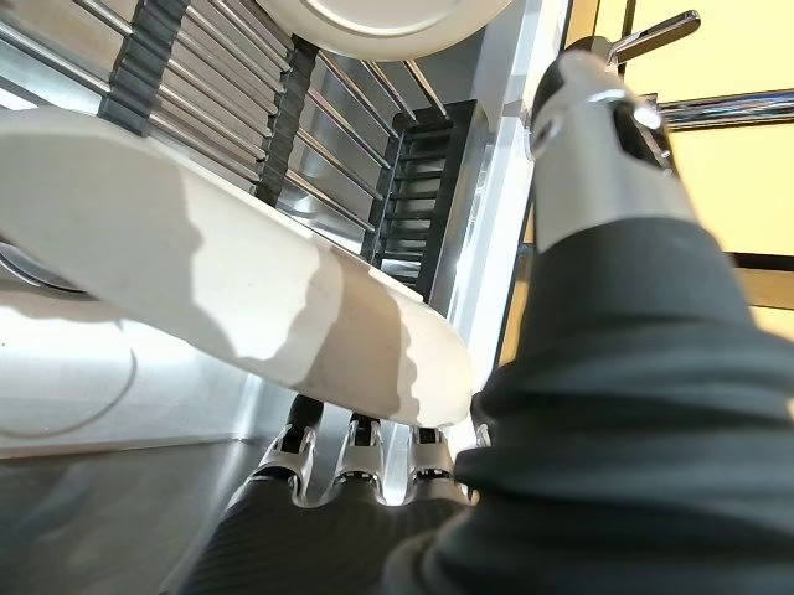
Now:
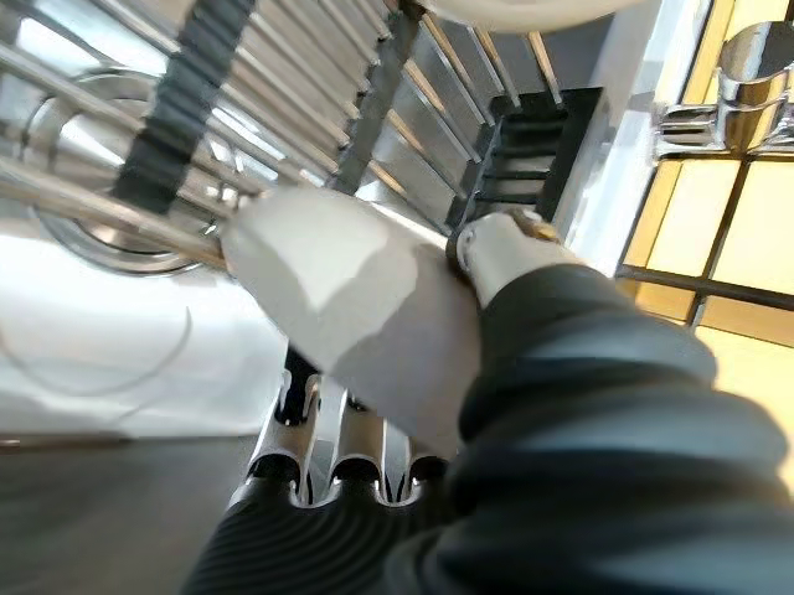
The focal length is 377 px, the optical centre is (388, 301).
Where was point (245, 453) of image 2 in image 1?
[209, 459]
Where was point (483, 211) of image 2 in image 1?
[397, 209]
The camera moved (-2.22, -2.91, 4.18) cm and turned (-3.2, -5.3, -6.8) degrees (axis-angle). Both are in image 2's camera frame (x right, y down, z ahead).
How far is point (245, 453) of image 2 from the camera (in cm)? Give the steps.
In image 1: (209, 459)
Lens distortion: small
With the camera's turn undone = (209, 459) rotated by (3.2, 5.3, 6.8) degrees = (238, 410)
Parallax in y = 410 - 453 = -43 px
Pixels from centre = 410 - 301 = 109 px
Depth = (focal length · move down - pixels from centre · move ahead) / parallax = (377 · (-2.91) - 109 · 4.18) / (-43) = (-1097.07 - 455.62) / (-43) = -1552.69 / (-43) = 36.1 cm
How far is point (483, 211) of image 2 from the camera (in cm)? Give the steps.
In image 1: (397, 209)
Lens distortion: small
With the camera's turn undone = (397, 209) rotated by (3.2, 5.3, 6.8) degrees = (445, 189)
Parallax in x = 445 - 483 = -38 px
Pixels from centre = 445 - 388 = 57 px
Depth = (focal length · move right - pixels from centre · move ahead) / parallax = (377 · (-2.22) - 57 · 4.18) / (-38) = (-836.94 - 238.26) / (-38) = -1075.2 / (-38) = 28.3 cm
